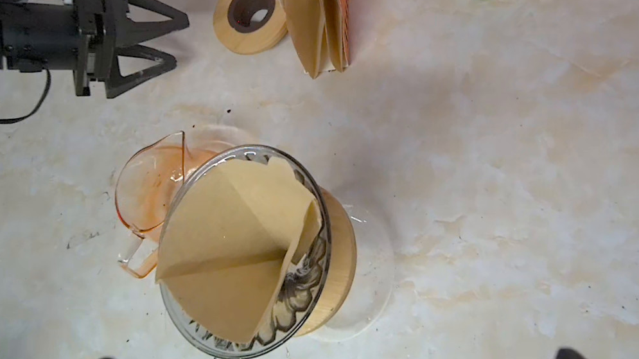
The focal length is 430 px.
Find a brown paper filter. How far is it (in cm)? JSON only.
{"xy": [246, 215], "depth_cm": 28.3}
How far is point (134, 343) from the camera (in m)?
0.44
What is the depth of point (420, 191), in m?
0.40
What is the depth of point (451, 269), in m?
0.37
